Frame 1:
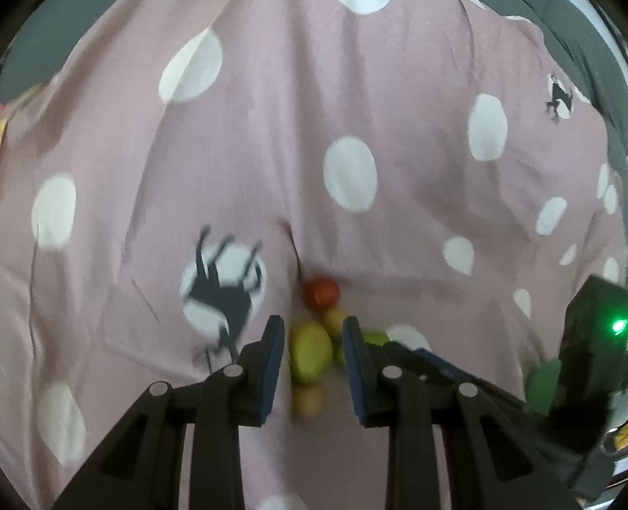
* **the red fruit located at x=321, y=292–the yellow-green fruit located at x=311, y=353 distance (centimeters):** 5.5
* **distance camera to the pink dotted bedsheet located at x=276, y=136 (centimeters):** 17.2
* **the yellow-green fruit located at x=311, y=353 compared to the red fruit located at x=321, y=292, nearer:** yellow-green fruit
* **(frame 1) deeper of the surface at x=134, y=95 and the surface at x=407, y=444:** surface at x=134, y=95
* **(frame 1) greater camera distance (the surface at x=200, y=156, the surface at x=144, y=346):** surface at x=200, y=156
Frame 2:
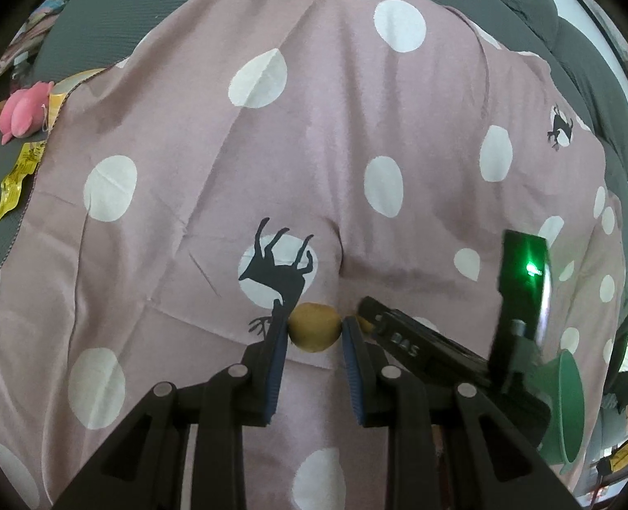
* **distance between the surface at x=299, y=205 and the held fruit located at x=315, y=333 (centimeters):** 14.8
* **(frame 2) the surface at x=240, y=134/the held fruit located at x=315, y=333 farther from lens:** surface at x=240, y=134
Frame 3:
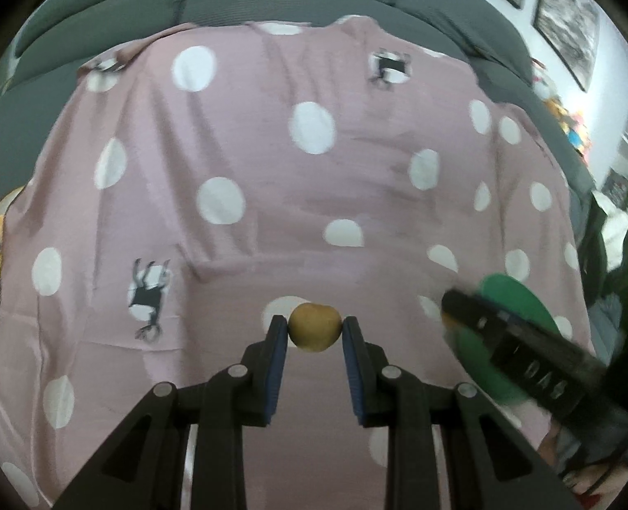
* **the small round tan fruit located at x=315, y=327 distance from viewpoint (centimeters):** 11.4
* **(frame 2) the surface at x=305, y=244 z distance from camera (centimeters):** 22.8
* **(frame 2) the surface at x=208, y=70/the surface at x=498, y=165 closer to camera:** surface at x=208, y=70
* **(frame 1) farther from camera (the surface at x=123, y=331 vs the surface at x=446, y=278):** surface at x=446, y=278
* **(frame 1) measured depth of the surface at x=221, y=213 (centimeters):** 18.7
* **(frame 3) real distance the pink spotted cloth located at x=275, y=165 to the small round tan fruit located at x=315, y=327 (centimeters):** 27.2
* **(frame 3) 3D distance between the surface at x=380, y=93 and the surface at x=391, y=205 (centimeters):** 18.3
